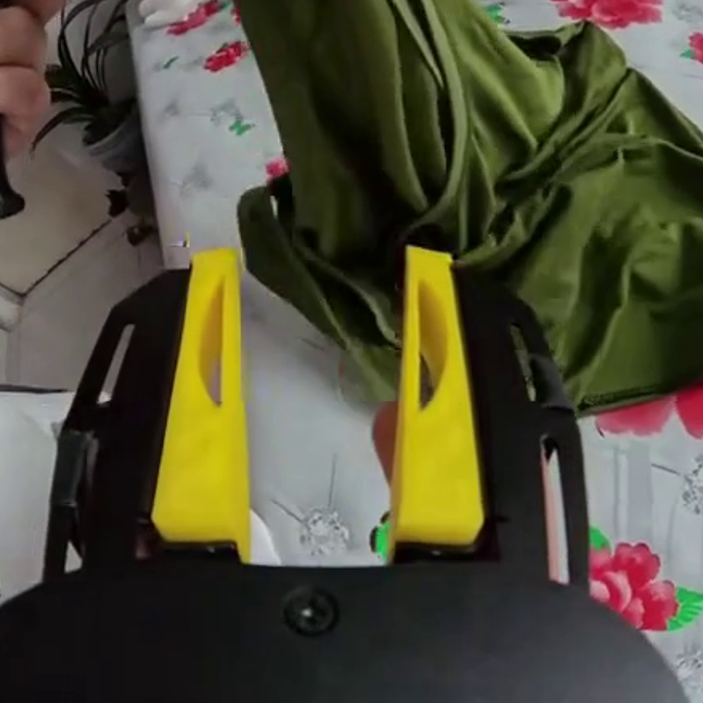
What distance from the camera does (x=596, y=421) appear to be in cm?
26.7

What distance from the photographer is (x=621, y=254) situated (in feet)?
0.893

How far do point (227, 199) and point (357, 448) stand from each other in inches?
11.86

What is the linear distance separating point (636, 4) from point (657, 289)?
1.220 ft

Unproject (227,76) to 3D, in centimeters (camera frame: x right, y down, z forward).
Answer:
(-17.8, -39.9, 56.2)

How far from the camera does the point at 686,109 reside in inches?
11.95

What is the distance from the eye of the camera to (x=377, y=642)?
0.160 ft

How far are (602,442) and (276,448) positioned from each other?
0.221 m

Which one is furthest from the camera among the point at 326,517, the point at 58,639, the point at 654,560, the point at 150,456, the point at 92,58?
the point at 92,58

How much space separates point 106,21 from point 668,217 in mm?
1532

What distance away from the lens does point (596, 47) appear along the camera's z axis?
12.97 inches

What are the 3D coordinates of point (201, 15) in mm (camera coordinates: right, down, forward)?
(-289, -660, 699)

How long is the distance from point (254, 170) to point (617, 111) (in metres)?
0.368

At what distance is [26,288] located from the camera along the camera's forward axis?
7.079 feet

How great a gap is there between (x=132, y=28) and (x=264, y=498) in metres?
1.127

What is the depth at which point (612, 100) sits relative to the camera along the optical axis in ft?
1.047

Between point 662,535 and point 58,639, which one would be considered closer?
point 58,639

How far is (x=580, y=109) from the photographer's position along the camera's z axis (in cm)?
31.2

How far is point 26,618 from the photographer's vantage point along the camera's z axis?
0.144 feet

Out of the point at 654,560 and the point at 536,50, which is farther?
the point at 536,50

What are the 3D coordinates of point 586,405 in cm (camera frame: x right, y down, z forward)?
(14.6, 3.7, 26.6)

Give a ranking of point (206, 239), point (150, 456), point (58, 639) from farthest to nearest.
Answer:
point (206, 239)
point (150, 456)
point (58, 639)

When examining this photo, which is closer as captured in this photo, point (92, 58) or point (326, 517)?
point (326, 517)
